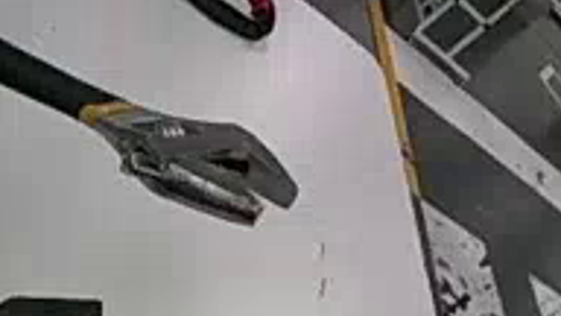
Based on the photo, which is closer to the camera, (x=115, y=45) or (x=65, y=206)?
(x=65, y=206)

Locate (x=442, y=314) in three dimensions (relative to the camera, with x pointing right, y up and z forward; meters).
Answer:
(0.533, -0.509, 2.077)

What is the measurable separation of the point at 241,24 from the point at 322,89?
0.119 m

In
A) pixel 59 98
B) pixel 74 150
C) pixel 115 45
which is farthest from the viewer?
pixel 115 45

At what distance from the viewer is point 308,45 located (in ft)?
2.378

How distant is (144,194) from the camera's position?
0.414 metres

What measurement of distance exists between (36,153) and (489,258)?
2.458 metres

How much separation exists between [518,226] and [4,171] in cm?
299.7

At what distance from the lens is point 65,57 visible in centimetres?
43.9

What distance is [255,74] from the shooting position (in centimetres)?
60.2

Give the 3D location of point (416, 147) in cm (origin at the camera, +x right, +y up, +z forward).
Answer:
(59.5, 4.6, 273.8)

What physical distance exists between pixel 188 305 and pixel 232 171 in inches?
7.81

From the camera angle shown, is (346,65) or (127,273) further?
(346,65)

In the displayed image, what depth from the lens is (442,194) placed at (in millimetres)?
2639

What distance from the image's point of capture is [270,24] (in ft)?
2.109

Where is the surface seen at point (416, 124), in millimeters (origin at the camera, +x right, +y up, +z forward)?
(634, 158, 2909)

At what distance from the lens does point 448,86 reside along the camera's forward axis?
3602 millimetres

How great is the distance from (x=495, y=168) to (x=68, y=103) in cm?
333.8

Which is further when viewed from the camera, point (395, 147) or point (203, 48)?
point (395, 147)

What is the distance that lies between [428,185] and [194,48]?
7.105 ft

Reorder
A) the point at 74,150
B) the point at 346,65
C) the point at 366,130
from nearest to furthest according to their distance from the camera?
the point at 74,150 → the point at 366,130 → the point at 346,65

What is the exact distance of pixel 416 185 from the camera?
2524 mm

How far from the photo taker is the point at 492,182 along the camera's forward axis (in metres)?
3.140
